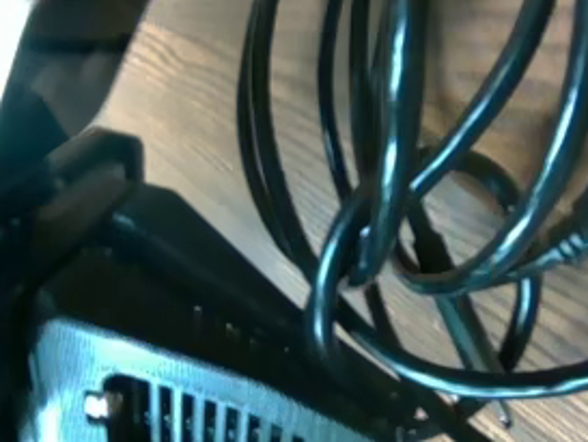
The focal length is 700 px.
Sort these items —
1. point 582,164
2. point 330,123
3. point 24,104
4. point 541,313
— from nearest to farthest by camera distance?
point 24,104 < point 582,164 < point 541,313 < point 330,123

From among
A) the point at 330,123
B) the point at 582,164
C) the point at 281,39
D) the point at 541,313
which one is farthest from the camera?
the point at 281,39

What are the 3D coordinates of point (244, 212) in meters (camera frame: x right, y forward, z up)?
(-0.022, 0.310, 0.003)

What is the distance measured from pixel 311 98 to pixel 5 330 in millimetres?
134

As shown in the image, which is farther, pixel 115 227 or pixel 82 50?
pixel 115 227

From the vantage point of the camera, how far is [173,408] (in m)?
0.144

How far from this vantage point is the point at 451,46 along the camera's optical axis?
166 mm

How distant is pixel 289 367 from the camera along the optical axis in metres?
0.144

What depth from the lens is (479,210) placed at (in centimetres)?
17.3

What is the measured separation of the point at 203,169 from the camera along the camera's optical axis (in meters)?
0.341

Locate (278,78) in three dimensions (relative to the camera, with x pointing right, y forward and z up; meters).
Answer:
(-0.005, 0.246, 0.049)

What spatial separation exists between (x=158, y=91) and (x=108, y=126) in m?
0.130

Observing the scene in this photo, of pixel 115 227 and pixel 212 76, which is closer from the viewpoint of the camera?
pixel 115 227

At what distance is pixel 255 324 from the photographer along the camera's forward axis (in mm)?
149

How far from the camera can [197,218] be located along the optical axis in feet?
0.539

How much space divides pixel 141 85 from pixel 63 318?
28.8 centimetres

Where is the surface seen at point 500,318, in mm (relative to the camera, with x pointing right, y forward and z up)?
(52, 175, -24)

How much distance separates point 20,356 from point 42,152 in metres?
0.039

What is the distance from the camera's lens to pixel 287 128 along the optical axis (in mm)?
251

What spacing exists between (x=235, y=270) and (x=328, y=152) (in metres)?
0.073

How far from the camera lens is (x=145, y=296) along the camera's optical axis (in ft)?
0.462

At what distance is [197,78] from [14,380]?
0.677 ft

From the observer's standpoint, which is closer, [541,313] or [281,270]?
[541,313]
